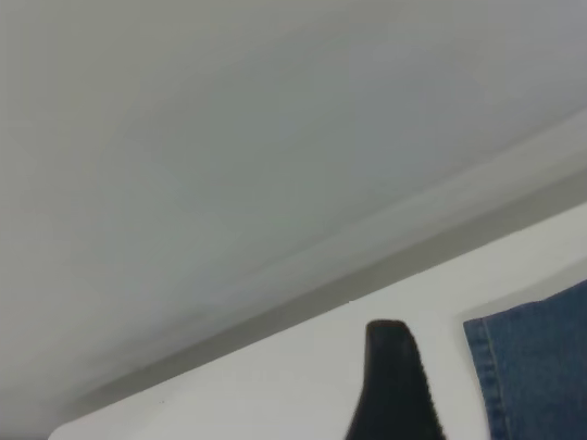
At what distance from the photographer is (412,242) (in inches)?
25.31

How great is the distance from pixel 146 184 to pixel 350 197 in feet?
0.61

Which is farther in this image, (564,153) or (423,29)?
(564,153)

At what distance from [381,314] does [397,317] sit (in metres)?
0.01

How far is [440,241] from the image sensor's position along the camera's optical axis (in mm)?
634

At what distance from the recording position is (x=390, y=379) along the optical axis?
103 mm

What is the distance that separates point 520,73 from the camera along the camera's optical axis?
0.49 meters

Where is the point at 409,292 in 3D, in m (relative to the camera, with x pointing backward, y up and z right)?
(-0.586, -0.064, 0.102)

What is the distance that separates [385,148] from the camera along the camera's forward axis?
51.4cm

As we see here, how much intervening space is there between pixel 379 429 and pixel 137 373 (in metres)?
0.67

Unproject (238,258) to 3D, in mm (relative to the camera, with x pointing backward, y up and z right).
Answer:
(-591, -34, -49)

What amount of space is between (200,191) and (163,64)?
0.14 metres

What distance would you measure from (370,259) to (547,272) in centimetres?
16.7

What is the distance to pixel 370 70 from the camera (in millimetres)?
426

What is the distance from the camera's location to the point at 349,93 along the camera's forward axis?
0.44 m

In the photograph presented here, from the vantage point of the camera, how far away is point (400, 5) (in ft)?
1.26

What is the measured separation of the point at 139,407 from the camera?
2.131ft

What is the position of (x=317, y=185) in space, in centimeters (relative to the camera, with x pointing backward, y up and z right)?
(-52.9, 2.8, 1.9)

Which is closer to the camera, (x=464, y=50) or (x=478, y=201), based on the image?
(x=464, y=50)

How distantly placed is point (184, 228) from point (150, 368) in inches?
10.01
